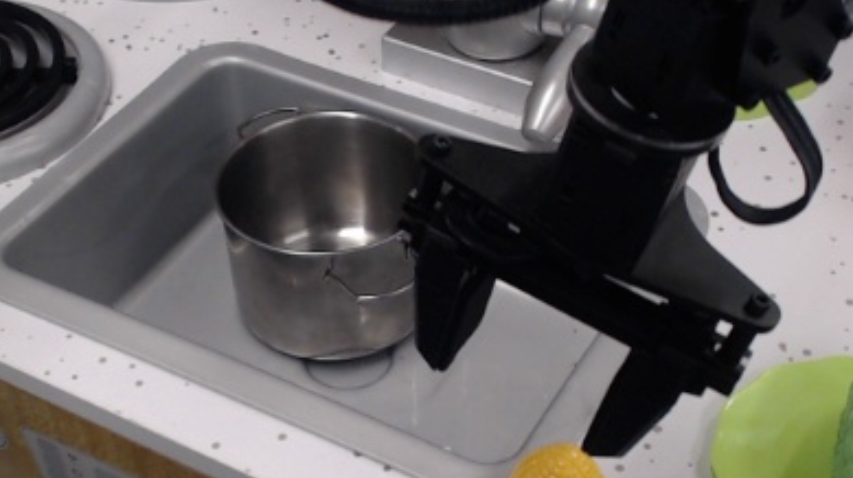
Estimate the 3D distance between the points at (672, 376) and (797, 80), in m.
0.082
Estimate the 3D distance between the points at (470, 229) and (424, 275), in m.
0.019
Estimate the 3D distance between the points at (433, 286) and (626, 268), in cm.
5.6
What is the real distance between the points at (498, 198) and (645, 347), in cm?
5.4
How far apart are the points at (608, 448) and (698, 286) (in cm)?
5.9
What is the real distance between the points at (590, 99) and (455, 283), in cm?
7.5
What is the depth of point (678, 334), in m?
0.343
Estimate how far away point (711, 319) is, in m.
0.345
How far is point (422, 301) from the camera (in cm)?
36.8
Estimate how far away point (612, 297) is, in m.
0.353
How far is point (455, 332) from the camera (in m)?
0.383
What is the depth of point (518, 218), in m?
0.340
